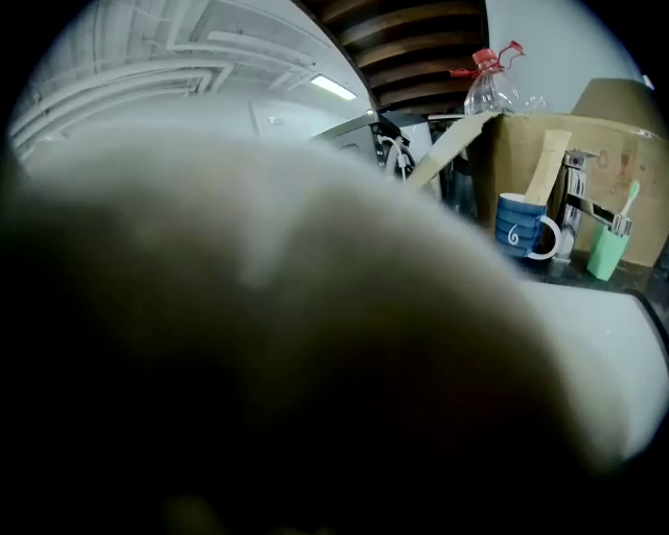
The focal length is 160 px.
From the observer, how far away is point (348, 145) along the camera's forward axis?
1.256 ft

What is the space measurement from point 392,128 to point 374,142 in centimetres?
15.0

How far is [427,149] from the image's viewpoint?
0.813 meters

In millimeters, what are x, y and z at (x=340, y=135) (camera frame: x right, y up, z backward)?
(7, 367, -374)

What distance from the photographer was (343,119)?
2.606m

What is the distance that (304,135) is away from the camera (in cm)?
207.0

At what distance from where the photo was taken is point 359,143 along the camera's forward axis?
366 mm

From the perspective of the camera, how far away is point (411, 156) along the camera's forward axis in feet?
2.122

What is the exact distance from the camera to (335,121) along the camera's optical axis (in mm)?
2461

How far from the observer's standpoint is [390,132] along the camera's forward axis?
1.302 ft

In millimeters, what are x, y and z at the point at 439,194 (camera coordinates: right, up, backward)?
(738, 506, -974)

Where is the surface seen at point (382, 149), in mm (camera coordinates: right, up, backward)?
(123, 318, -372)

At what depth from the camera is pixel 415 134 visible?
765 mm

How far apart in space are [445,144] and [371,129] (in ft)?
0.621
